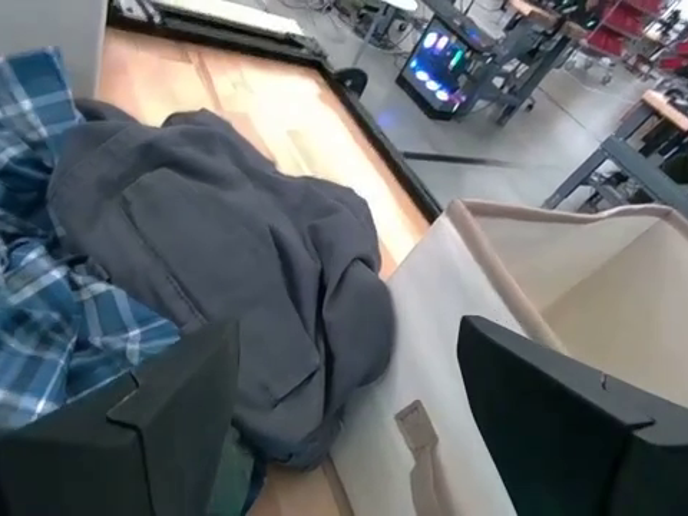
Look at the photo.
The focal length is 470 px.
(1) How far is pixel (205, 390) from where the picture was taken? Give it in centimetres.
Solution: About 7.6 centimetres.
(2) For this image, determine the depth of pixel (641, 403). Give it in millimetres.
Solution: About 67 millimetres.
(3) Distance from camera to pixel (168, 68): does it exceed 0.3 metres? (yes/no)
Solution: Yes.
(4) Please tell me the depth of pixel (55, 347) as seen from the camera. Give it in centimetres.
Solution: About 19.3 centimetres.
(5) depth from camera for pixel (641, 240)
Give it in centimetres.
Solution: About 42.6 centimetres.
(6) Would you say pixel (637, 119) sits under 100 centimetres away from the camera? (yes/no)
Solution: No.
